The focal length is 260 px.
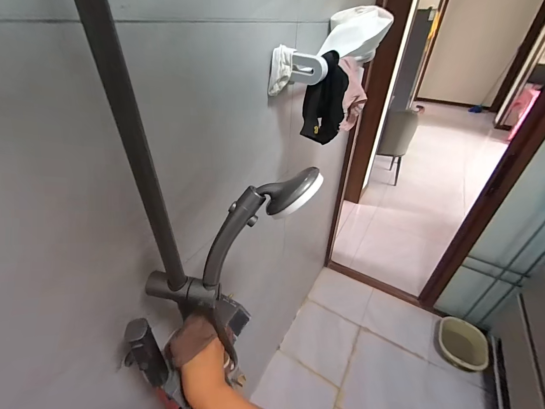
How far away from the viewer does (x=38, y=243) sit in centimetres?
28.7

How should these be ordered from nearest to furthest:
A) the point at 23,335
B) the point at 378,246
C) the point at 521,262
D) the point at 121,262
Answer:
the point at 23,335, the point at 121,262, the point at 521,262, the point at 378,246

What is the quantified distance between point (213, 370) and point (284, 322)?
1300mm

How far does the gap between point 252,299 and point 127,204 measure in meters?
1.192

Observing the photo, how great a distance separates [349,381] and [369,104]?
2.021 meters

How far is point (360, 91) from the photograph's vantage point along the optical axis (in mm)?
637

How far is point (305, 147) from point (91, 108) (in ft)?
2.132

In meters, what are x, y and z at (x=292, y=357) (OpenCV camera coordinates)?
(0.113, 0.882, 1.481)

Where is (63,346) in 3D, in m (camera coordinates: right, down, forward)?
(-0.278, 0.189, 0.341)

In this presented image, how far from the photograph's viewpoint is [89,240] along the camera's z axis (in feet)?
1.091

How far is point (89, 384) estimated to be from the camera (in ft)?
1.333

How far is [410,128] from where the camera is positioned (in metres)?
2.541

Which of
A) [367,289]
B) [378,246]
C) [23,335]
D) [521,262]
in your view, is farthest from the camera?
[378,246]

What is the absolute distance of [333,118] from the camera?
0.590 metres

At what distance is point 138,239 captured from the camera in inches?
15.60

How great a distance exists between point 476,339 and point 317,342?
0.903 metres

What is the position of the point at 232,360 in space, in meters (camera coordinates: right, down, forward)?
(-0.073, 0.284, 0.466)

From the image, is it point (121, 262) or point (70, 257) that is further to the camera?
point (121, 262)

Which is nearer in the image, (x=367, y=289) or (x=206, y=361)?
(x=206, y=361)

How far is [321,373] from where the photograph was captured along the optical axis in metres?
1.426

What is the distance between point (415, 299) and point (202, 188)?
6.098ft

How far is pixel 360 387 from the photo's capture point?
135.2 cm

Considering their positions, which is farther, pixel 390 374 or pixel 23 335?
pixel 390 374
